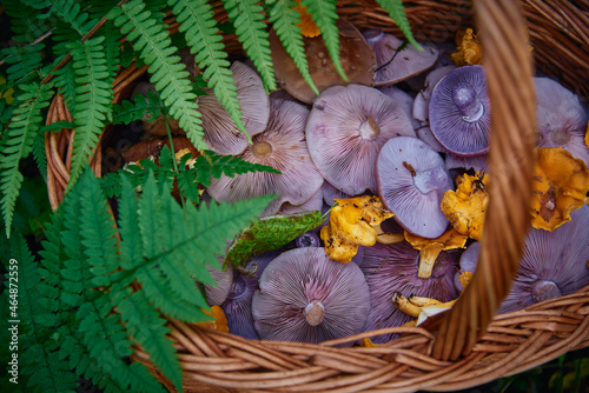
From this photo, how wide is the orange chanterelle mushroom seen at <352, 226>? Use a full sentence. From the image, the width of the orange chanterelle mushroom seen at <352, 226> is estimated at 1.4 inches.
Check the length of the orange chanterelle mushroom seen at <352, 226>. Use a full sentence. End to end, the orange chanterelle mushroom seen at <352, 226> spans about 2.0 inches.
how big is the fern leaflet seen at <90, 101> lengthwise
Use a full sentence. The length of the fern leaflet seen at <90, 101> is about 3.6 inches.
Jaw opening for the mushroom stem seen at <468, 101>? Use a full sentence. To grasp the mushroom stem seen at <468, 101>, the gripper must open about 0.6 inches.
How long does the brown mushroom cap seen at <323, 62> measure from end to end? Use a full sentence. Measured along its longest side, the brown mushroom cap seen at <323, 62> is about 3.0 inches.
